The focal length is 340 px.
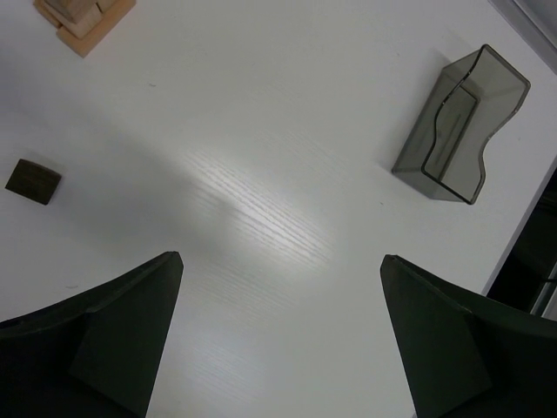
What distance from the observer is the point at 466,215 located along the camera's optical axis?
0.457 meters

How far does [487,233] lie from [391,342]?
20.2cm

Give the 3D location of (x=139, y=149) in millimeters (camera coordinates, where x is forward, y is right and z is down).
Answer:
(340, -145, -64)

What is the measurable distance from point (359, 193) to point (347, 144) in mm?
60

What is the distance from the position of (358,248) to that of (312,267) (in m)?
0.061

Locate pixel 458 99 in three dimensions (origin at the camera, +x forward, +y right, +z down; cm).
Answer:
(44.0, 22.5, -14.7)

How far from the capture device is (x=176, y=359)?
364 mm

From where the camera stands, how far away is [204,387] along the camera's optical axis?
0.375m

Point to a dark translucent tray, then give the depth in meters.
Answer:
(460, 127), 0.444 meters

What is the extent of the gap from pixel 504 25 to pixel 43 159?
57.5 centimetres

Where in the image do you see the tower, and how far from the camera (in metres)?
(83, 17), 0.282 metres

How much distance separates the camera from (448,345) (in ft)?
0.291

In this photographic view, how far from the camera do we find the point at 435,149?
17.15 inches

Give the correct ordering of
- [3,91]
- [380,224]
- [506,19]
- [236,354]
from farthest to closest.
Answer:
[506,19] → [380,224] → [236,354] → [3,91]

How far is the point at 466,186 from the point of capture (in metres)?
0.394

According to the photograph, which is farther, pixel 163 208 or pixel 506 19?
pixel 506 19

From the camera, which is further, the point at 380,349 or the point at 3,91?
the point at 380,349

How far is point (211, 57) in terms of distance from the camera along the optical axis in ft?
1.153

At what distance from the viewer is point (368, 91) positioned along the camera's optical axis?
403 millimetres
